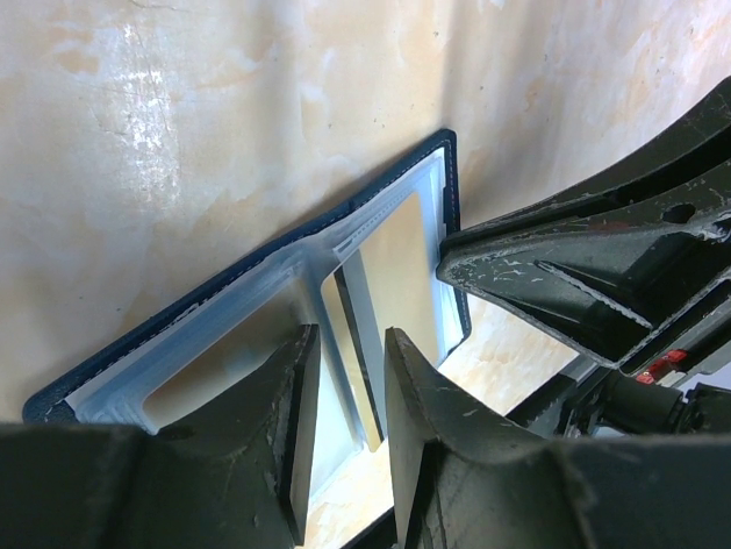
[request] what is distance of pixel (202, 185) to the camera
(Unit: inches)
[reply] 5 inches
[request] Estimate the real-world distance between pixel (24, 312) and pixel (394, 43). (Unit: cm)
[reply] 12 centimetres
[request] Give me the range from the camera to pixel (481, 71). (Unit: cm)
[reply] 19 centimetres
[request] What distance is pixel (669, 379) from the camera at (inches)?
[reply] 7 inches
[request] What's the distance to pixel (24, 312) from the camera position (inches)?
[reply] 4 inches
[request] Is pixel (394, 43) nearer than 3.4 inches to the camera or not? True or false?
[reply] False
